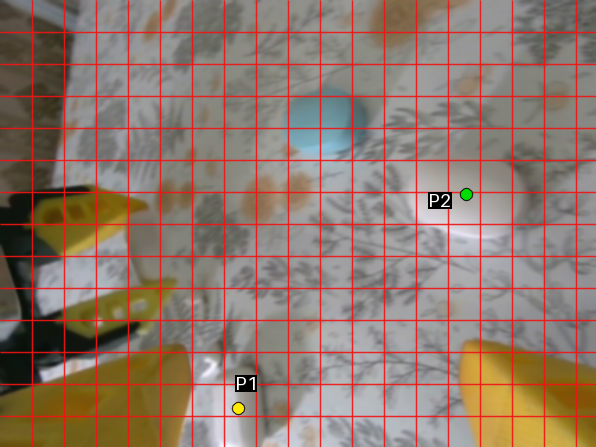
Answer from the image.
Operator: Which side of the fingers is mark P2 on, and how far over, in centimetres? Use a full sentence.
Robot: To line the gripper up with mark P2, it needs to move 7 centimeters right.
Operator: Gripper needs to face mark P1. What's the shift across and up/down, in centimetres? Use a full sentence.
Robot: Aligning the claw with mark P1 in the gripper frame takes 6 centimeters left and 17 centimeters down.
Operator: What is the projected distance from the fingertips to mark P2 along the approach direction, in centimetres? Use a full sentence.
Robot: To be level with mark P2, the gripper must still advance 11 centimeters.
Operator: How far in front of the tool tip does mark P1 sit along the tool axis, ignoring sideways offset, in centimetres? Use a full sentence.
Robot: Mark P1 lies ahead of the gripper tips, along the gripper axis, by 12 centimeters.
